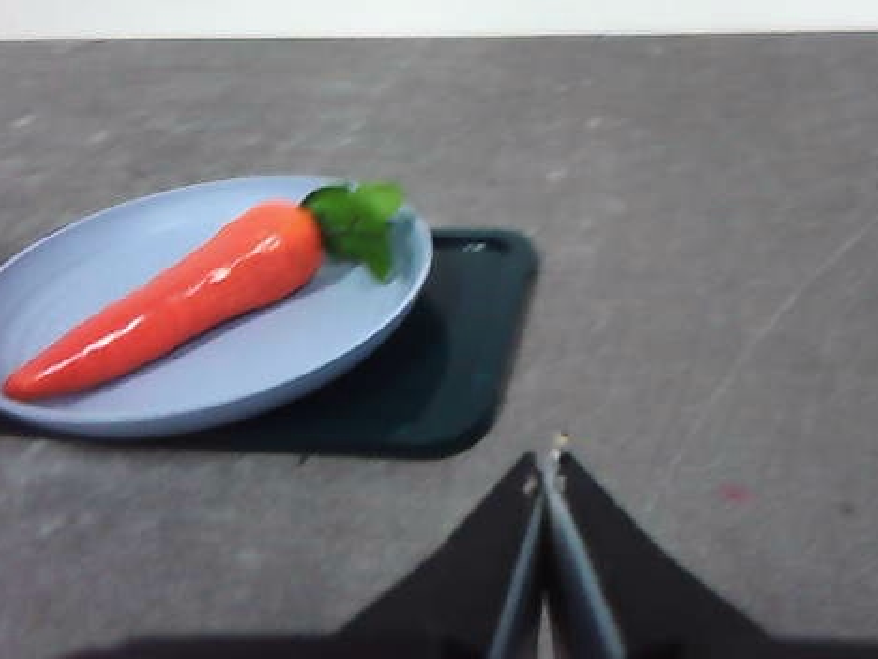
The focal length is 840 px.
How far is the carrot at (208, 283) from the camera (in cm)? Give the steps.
Real span ≈ 14.6 cm
Edge pixels: (56, 340), (393, 214)
Span in pixels = √((393 - 56)² + (340 - 214)²) = 360 px
Distance from the camera = focal length · real span / span in pixels = 840 · 14.6 / 360 = 34.1 cm
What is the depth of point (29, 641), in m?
0.261
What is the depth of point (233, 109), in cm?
62.2
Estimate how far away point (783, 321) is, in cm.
37.6
